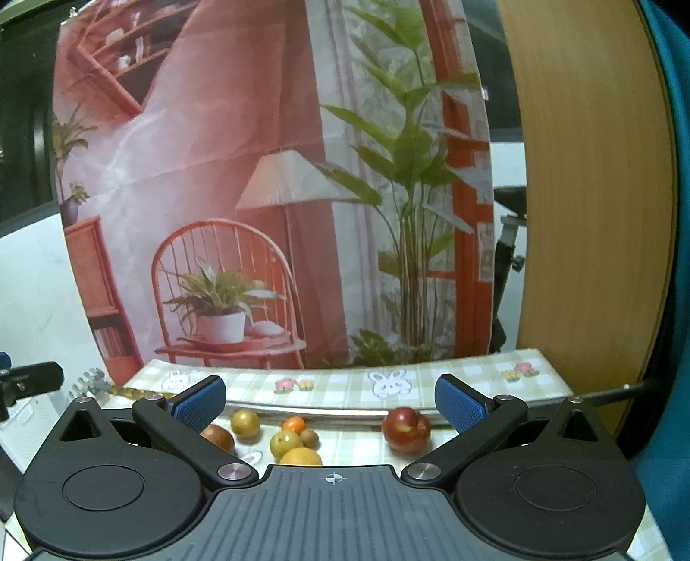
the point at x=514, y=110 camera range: 41 inches
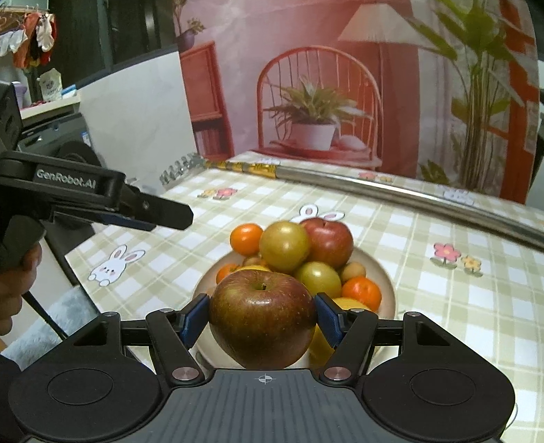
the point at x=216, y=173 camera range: 25 inches
